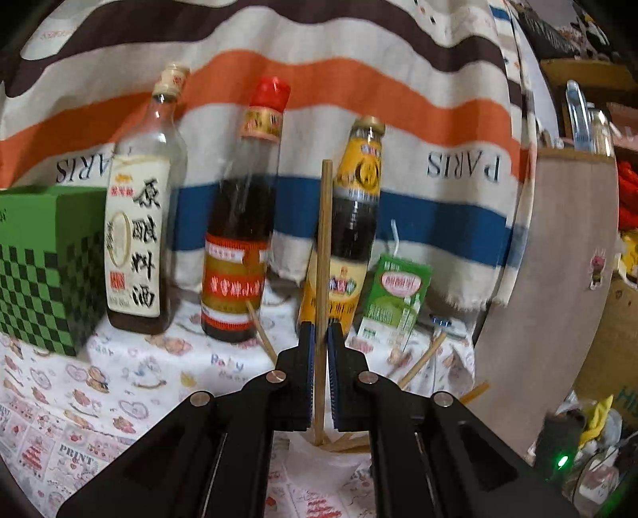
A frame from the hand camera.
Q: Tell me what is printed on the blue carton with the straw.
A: The carton with the straw is actually green and white, with a pink oval on it.
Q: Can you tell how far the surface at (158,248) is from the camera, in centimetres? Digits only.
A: 17.3
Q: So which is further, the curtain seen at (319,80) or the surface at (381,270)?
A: surface at (381,270)
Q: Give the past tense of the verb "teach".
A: Taught
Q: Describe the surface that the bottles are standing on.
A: They stand on a white covering printed with small cartoon-like drawings and hearts.
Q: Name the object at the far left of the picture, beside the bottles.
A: A green box with a checkered pattern
